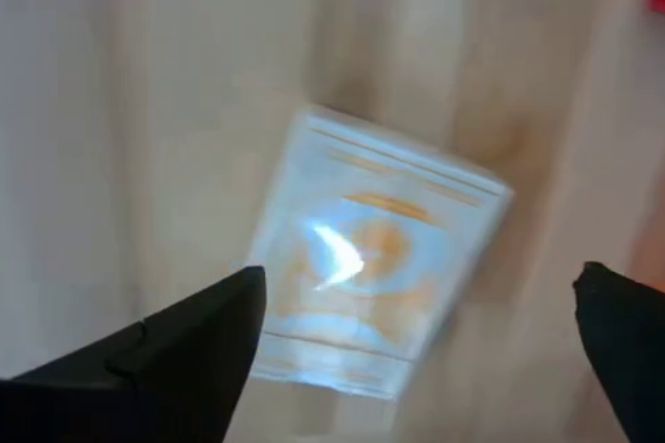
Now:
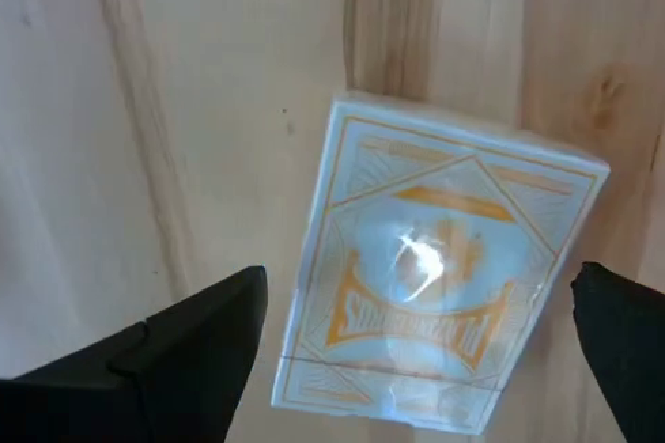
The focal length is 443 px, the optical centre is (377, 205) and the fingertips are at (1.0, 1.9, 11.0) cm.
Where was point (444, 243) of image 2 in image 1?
[377, 238]
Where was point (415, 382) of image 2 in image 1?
[340, 352]
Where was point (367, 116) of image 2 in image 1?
[326, 129]
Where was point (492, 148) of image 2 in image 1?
[423, 165]
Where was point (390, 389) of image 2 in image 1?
[319, 358]
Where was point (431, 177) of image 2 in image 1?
[372, 184]
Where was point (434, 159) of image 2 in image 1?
[376, 170]
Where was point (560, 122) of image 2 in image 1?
[478, 151]
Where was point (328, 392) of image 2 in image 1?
[265, 358]
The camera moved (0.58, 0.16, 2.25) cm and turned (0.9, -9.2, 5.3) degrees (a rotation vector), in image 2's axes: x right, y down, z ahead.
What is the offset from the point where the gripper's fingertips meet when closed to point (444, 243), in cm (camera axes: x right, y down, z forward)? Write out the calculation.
Match in image 1: (377, 238)
Lens distortion: small
With the camera's turn undone = (377, 238) rotated by (-0.9, 9.2, -5.3) degrees = (452, 242)
Disparity in x = 452 − 444 = 8 px, too small to triangulate
Depth ≈ 10.7 cm
Right of the camera = (x − centre x) × depth / focal length = (444 − 377) × 10.7 / 443 = 1.6 cm
Down from the camera = (y − centre y) × depth / focal length = (243 − 205) × 10.7 / 443 = 0.9 cm
From the fingertips = (right, down, depth) − fingertips = (1.6, 0.9, 10.7) − (1.0, 1.9, 11.0) = (0.6, -1.0, -0.3) cm
Between the fingers? maybe
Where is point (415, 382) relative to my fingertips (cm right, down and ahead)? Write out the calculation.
Match in image 1: (340, 352)
Lens distortion: small
With the camera's turn undone = (340, 352) rotated by (-0.9, 9.2, -5.3) degrees = (425, 360)
Disparity in y = 360 − 382 = -22 px
Pixels from centre = 360 − 205 = 155 px
Depth = (focal length × move down − pixels from centre × move ahead) / disparity = (443 × 0.16 − 155 × 2.25) / (-22) = (70.88 − 348.75) / (-22) = -277.87 / (-22) = 12.6 cm
Right of the camera = (x − centre x) × depth / focal length = (415 − 377) × 12.6 / 443 = 1.1 cm
Down from the camera = (y − centre y) × depth / focal length = (382 − 205) × 12.6 / 443 = 5.0 cm
From the fingertips = (right, down, depth) − fingertips = (1.1, 5.0, 12.6) − (1.0, 1.9, 11.0) = (0.1, 3.1, 1.6) cm
Between the fingers? no
